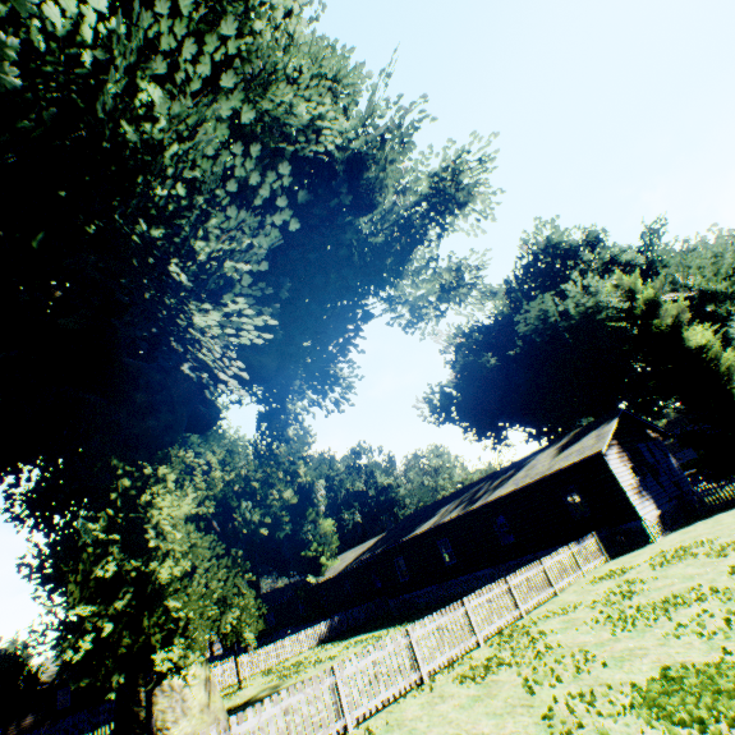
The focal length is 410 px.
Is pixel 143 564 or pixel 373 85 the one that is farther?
pixel 373 85

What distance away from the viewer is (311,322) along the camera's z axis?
21393 millimetres

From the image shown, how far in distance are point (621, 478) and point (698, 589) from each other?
12.1 metres

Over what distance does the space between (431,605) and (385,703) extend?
69.5 ft

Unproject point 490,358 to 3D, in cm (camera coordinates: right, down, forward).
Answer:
(1073, -87, 3589)

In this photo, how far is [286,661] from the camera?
28.4m

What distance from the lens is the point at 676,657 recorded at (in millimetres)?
6946

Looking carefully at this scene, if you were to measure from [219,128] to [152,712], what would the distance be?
47.9 feet

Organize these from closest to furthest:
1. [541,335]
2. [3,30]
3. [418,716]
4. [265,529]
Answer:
1. [418,716]
2. [3,30]
3. [541,335]
4. [265,529]

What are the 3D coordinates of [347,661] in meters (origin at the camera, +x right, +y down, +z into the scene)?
(-0.50, 7.14, 10.18)

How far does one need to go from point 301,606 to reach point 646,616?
158 feet

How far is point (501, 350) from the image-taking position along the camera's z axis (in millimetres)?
37972

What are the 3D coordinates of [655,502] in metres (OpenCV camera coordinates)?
(15.02, 7.02, 21.67)

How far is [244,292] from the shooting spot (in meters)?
15.2

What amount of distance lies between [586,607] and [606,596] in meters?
0.96

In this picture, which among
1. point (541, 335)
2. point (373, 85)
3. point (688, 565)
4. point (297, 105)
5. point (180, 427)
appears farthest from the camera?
point (541, 335)

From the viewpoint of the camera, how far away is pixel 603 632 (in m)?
9.61

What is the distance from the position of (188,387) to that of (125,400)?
2.46 meters

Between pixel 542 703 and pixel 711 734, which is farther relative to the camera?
pixel 542 703

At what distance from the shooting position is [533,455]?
91.6 feet

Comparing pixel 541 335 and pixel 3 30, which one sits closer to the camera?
pixel 3 30

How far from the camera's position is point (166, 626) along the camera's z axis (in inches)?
407

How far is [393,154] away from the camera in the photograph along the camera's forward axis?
2432 centimetres
